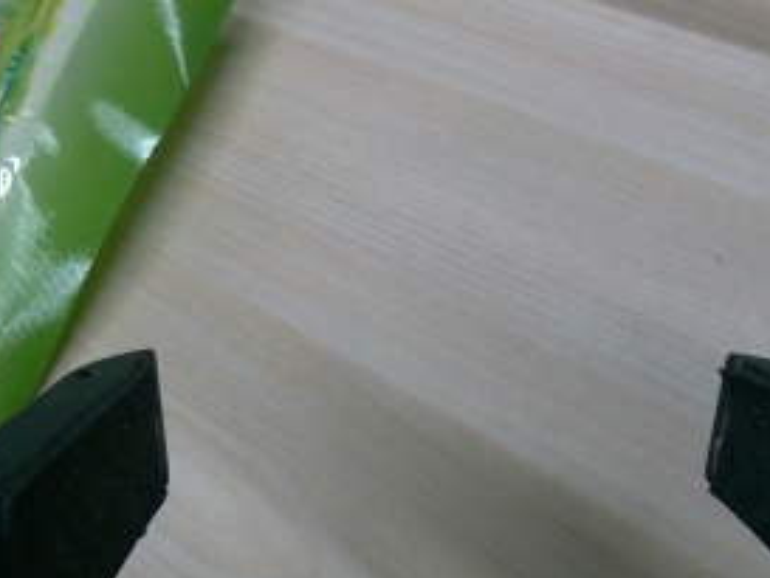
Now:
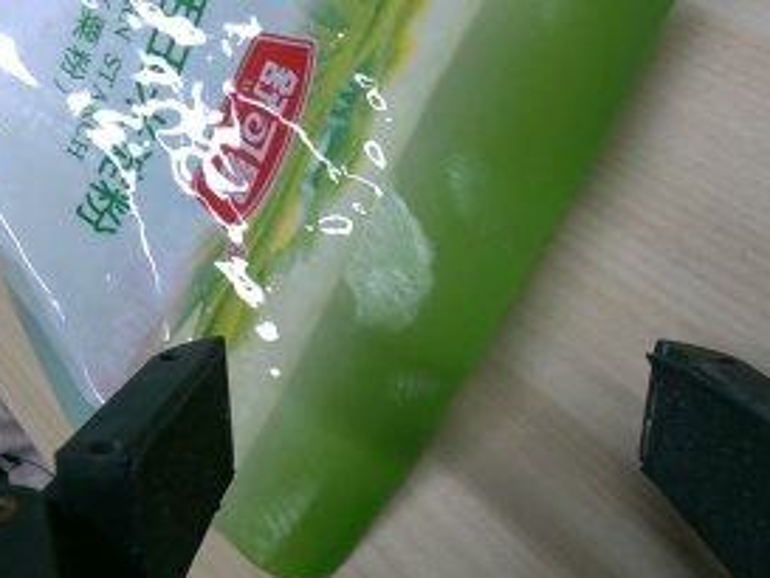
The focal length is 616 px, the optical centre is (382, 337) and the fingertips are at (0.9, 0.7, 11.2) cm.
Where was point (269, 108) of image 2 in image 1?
out of view
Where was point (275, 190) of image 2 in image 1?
out of view
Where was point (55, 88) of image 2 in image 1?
out of view
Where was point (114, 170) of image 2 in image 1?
out of view
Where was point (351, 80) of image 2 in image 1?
[19, 48]
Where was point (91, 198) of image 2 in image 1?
out of view
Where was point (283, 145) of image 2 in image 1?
out of view
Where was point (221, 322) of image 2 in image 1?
out of view
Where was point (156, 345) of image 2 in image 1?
out of view
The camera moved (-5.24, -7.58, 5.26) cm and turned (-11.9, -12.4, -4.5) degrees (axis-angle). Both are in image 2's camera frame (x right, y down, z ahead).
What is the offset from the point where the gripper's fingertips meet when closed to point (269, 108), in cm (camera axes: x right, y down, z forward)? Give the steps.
Match in image 1: out of view, so can't triangulate
Depth by eye ≈ 12.5 cm
Right of the camera = (x − centre x) × depth / focal length = (269 − 382) × 12.5 / 616 = -2.3 cm
Down from the camera = (y − centre y) × depth / focal length = (108 − 337) × 12.5 / 616 = -4.6 cm
Offset = (right, down, depth) − fingertips = (-2.3, -4.6, 12.5) − (0.9, 0.7, 11.2) = (-3.2, -5.3, 1.3) cm
Between the fingers? no
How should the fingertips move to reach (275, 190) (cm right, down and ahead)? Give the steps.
Match in image 1: out of view, so can't triangulate
Depth by eye ≈ 12.7 cm
Right of the camera = (x − centre x) × depth / focal length = (275 − 382) × 12.7 / 616 = -2.2 cm
Down from the camera = (y − centre y) × depth / focal length = (190 − 337) × 12.7 / 616 = -3.0 cm
Offset = (right, down, depth) − fingertips = (-2.2, -3.0, 12.7) − (0.9, 0.7, 11.2) = (-3.1, -3.7, 1.5) cm
Between the fingers? no
